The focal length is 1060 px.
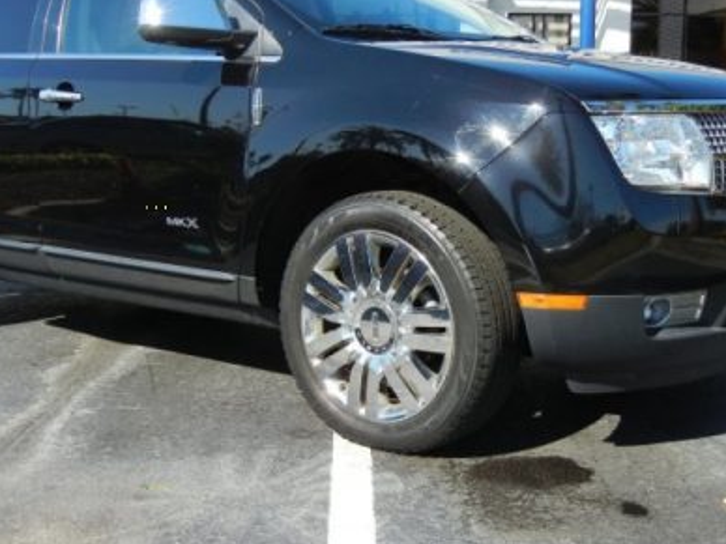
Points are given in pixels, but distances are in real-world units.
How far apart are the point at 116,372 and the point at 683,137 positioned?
105 inches

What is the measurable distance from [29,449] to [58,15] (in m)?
1.93

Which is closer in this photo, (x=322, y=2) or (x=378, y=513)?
(x=378, y=513)

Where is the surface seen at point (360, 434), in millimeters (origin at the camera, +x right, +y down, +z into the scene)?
(-10, 564, 3677)

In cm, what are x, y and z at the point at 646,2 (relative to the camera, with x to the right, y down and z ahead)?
(633, -602, 2372)

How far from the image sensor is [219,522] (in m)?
3.12

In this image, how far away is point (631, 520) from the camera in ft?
10.2

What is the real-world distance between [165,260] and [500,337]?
1.47 m

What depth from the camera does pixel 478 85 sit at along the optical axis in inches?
132

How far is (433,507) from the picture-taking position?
126 inches

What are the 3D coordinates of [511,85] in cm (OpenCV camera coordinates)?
(46, -58, 331)

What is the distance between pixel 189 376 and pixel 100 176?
37.8 inches

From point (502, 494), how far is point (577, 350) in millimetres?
507

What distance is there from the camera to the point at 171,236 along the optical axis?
4.12m

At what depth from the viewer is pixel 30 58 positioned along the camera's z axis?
15.2ft

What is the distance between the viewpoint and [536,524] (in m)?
3.09

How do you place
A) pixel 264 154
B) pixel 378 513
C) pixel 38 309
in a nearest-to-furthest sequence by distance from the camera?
pixel 378 513
pixel 264 154
pixel 38 309

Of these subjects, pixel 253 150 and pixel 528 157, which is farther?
pixel 253 150

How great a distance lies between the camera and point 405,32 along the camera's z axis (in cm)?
408

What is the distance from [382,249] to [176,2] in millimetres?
1170

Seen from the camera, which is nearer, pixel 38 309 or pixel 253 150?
pixel 253 150

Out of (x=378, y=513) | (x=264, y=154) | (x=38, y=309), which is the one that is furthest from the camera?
(x=38, y=309)

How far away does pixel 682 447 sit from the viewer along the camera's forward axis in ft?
12.2
